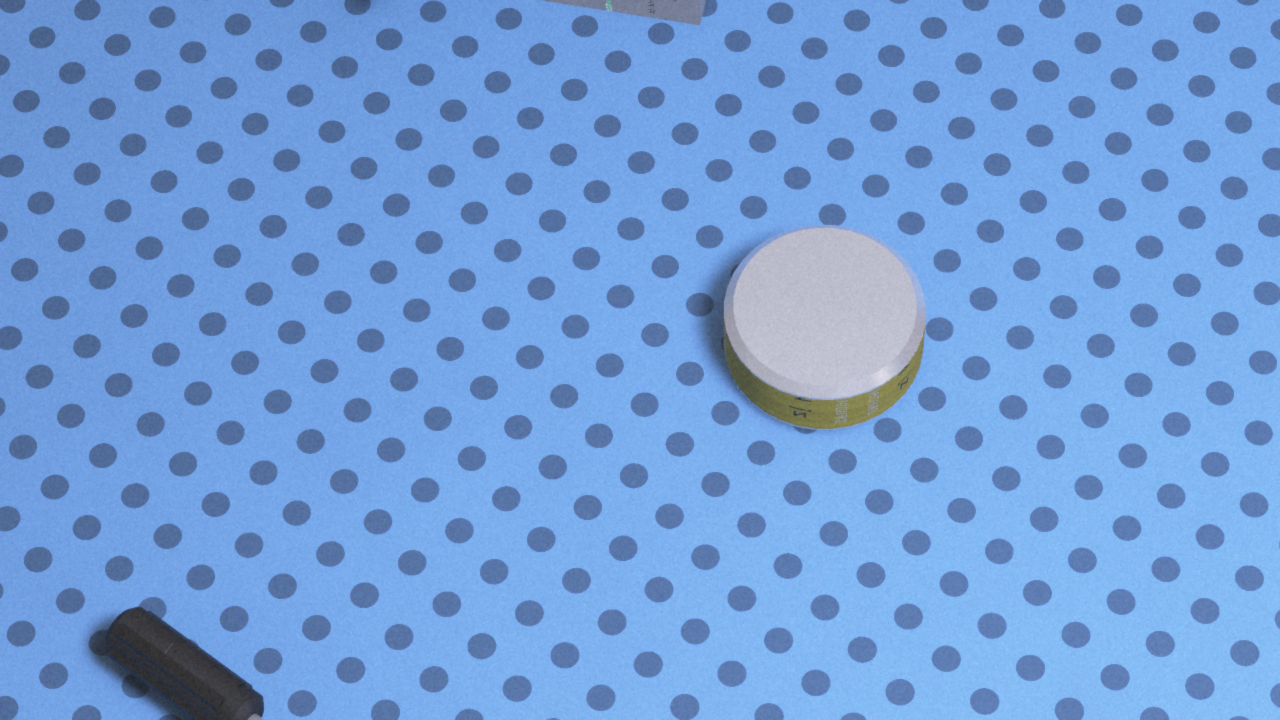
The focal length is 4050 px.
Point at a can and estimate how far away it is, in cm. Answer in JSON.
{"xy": [824, 327], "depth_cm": 169.4}
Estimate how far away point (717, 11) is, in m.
1.817
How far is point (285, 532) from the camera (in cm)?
169.0
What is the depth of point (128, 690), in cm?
165.5
